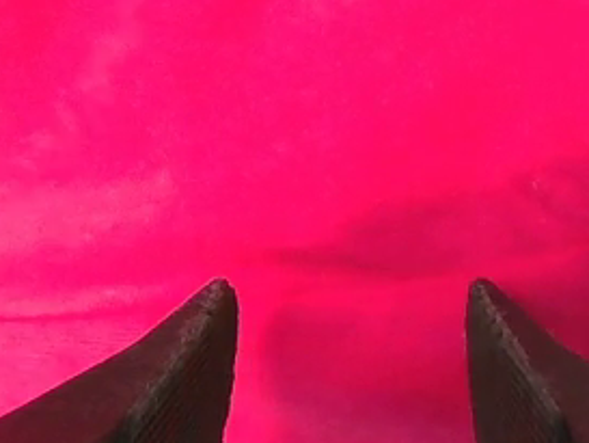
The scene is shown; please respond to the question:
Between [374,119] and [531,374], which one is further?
[374,119]

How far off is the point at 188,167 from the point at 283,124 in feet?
0.070

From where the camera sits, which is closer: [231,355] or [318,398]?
[231,355]

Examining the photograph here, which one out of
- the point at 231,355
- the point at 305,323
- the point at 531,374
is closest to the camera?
the point at 531,374

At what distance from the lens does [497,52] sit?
0.485 feet

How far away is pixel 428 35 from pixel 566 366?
0.072 meters

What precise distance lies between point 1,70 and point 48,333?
0.059m

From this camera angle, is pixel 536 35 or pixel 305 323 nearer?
pixel 536 35

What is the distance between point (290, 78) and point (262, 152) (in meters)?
0.015

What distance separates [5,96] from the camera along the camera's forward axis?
6.82 inches

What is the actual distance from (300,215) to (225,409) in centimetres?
4.6

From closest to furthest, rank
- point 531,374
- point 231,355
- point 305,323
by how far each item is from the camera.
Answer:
point 531,374
point 231,355
point 305,323

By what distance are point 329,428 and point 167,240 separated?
52 millimetres

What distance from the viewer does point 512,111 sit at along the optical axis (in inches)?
5.91

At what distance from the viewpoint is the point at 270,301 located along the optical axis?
0.578 ft

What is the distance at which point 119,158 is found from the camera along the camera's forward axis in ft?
0.567

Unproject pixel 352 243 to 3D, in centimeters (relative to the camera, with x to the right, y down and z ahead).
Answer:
(1.2, 0.4, 16.7)

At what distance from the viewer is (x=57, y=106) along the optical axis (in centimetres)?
17.2

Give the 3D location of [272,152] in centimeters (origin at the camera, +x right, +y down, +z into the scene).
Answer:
(-0.4, -1.3, 16.4)

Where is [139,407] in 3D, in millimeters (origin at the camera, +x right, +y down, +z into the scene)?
(-16, 19, 91)

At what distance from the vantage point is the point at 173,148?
0.169 metres

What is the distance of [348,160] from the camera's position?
0.529 ft

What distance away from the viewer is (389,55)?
0.504 feet
